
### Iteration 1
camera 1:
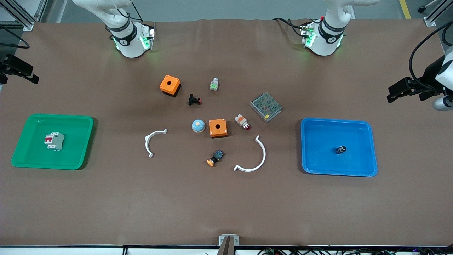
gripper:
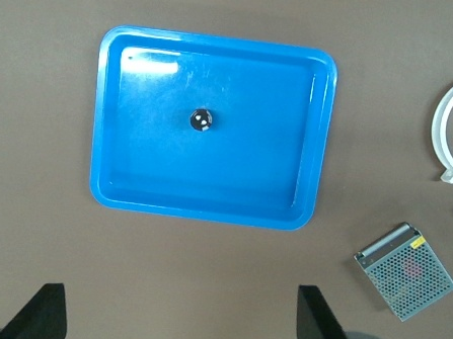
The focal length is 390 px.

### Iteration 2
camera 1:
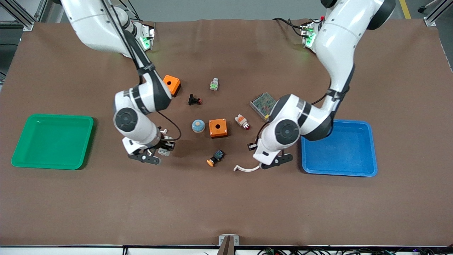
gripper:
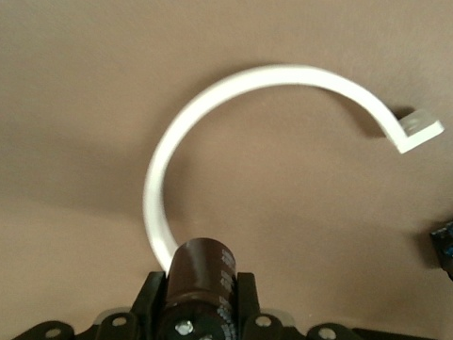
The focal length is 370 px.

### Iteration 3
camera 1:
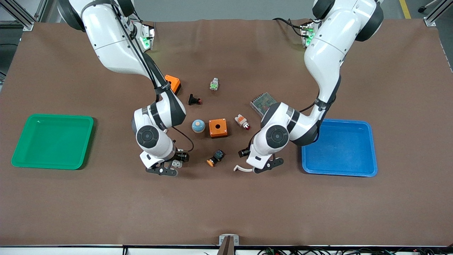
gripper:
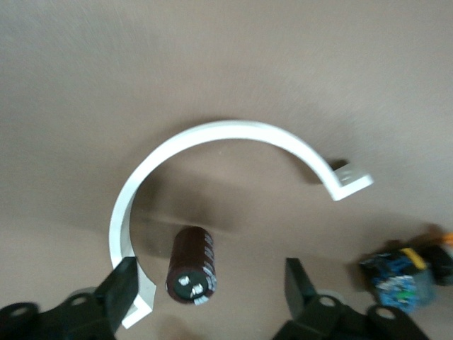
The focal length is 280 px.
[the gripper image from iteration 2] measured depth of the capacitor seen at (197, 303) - 122 mm
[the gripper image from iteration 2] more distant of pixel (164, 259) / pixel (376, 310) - pixel (376, 310)
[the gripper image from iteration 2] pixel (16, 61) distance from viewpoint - 199 mm
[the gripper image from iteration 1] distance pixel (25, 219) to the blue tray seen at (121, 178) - 168 mm
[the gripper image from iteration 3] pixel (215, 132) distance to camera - 157 mm
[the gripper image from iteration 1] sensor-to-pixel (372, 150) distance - 603 mm
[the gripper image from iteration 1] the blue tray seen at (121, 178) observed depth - 595 mm
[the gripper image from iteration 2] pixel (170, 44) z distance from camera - 199 mm
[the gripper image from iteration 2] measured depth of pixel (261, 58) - 203 mm
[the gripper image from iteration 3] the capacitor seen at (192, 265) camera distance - 154 mm
